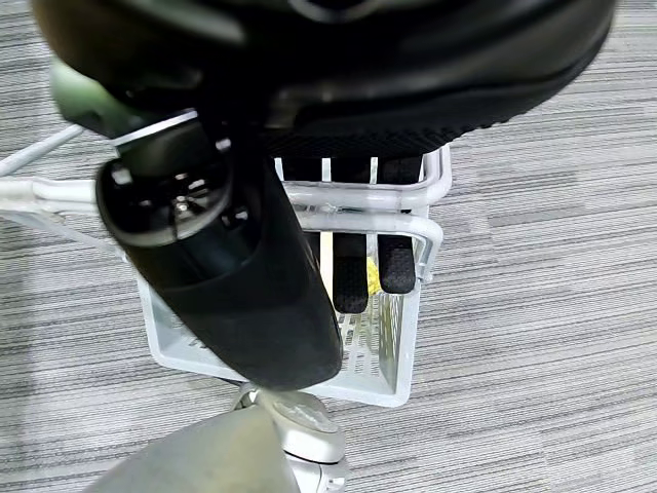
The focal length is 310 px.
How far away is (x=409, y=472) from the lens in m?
0.549

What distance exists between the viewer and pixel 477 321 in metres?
0.608

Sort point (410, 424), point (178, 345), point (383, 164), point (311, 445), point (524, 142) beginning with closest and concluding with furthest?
point (383, 164) → point (311, 445) → point (178, 345) → point (410, 424) → point (524, 142)

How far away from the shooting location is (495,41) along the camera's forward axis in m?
0.043

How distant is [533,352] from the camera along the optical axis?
0.600 m

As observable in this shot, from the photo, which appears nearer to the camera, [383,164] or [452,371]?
[383,164]

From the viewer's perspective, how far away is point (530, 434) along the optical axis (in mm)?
570

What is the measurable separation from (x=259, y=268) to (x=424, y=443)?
2.075 feet

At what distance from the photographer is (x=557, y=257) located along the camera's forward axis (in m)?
0.639

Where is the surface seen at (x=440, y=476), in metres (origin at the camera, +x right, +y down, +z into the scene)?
(0.201, 0.392, 0.550)

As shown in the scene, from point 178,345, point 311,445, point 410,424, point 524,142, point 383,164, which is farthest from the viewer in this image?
point 524,142

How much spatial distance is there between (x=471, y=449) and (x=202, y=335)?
66.4 centimetres

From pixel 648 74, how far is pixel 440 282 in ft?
2.468

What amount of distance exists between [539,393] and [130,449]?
0.747 metres

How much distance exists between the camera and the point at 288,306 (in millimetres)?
72

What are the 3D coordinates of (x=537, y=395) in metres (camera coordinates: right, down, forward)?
(0.396, 0.265, 0.584)

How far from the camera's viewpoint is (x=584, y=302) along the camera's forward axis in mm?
623

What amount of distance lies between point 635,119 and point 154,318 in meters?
1.047

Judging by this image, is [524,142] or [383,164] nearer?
[383,164]

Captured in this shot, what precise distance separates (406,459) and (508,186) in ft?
1.902

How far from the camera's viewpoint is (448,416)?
0.571 m

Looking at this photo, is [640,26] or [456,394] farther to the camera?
[640,26]

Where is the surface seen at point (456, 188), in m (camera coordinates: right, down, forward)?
(0.273, -0.142, 0.660)
